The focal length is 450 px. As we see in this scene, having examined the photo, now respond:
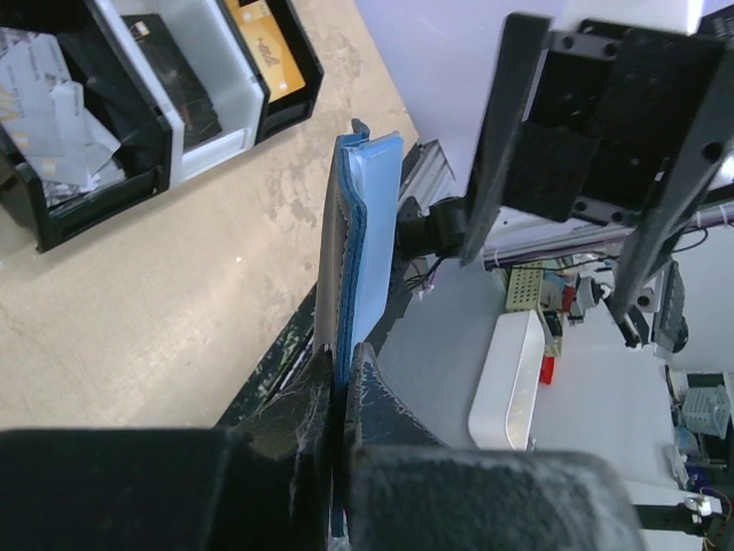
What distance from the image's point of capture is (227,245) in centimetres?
48.2

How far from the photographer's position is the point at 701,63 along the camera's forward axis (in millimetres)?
195

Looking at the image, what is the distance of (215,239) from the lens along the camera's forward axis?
0.47m

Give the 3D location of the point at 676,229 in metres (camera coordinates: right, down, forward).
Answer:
(0.141, -0.023, 0.204)

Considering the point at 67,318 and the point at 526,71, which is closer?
the point at 526,71

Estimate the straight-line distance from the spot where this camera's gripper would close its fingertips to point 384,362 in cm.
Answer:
52.5

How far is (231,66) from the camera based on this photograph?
437 mm

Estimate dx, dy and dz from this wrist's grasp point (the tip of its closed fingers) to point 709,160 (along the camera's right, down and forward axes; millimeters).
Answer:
(151, -75, 39)

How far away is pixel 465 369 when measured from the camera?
2.862 ft

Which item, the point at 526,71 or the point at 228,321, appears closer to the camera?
the point at 526,71

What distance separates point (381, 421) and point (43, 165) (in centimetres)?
36.7

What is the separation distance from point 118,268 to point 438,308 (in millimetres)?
560

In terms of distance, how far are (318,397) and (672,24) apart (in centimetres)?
23.4

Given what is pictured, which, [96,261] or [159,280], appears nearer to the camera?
[96,261]

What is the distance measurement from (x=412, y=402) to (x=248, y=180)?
0.42 meters

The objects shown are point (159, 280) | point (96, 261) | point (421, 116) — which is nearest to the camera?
point (96, 261)

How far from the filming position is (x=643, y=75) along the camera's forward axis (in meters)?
0.20

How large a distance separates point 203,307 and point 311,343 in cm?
15.2

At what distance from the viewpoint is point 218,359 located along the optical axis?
1.483 ft

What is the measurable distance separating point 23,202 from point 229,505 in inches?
13.70

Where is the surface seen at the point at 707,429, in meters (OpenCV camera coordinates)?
(2.042, 0.917, 2.692)

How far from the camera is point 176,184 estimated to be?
0.41 metres

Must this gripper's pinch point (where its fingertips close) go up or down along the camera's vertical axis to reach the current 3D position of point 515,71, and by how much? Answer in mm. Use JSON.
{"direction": "up", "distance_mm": 124}

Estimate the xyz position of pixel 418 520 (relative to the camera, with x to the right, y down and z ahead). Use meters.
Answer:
(0.003, 0.016, 0.029)

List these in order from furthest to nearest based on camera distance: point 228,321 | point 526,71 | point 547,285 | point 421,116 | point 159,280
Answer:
point 547,285
point 421,116
point 228,321
point 159,280
point 526,71

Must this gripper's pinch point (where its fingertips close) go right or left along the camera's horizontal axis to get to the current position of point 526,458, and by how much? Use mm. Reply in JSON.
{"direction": "right", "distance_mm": 19}

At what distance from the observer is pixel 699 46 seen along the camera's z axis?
0.631 feet
